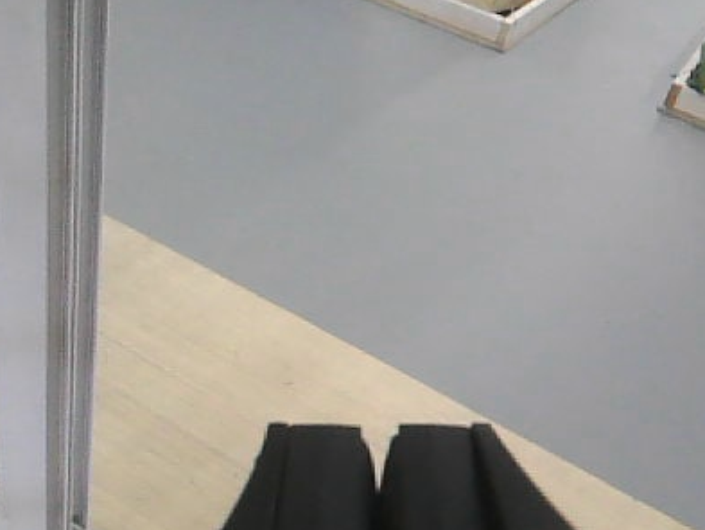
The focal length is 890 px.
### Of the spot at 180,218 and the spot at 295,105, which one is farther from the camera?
spot at 295,105

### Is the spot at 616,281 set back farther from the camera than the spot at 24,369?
Yes.

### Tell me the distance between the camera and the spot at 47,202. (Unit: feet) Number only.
2.5

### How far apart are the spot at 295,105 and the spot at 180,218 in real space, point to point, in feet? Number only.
2.0

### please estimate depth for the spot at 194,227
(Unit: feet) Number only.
5.7

